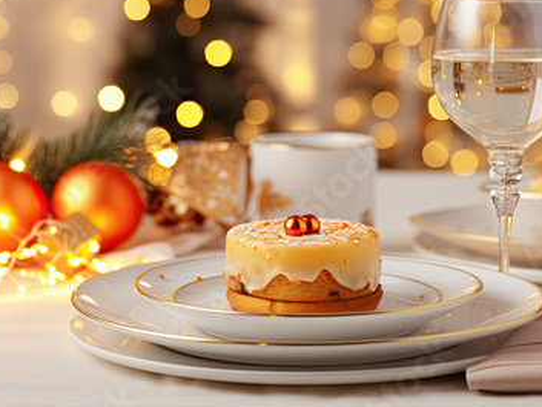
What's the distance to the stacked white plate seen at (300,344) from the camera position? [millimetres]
750 mm
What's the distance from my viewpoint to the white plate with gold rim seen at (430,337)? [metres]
0.761 m
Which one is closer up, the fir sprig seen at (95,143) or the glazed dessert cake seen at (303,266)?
the glazed dessert cake
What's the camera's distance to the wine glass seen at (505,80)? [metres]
0.906 m
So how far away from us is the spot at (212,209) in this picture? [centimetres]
117.5 cm
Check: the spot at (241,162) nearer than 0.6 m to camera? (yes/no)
no
